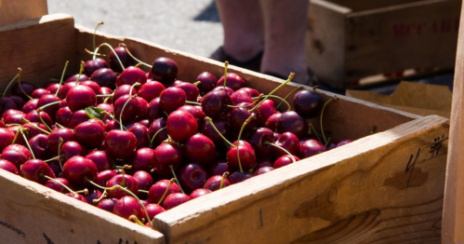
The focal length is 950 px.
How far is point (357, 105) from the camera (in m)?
0.701
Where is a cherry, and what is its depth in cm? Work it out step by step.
Position in the image: (167, 159)
Endpoints: (162, 177), (172, 143)
Size in the image = √((172 - 162)² + (177 - 143)²) = 35 px
True size ≈ 2.4 cm
Distance from the camera = focal length × true size / size in the image = 950 × 2.4 / 35 = 65.1 cm
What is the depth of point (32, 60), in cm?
86.5
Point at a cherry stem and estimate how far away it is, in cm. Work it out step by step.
Position in the image: (127, 192)
Endpoints: (86, 178), (152, 225)
Size in the image = √((152 - 86)² + (225 - 178)²) = 81 px
True size ≈ 5.3 cm
Distance from the camera = focal length × true size / size in the image = 950 × 5.3 / 81 = 62.2 cm
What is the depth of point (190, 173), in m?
0.653
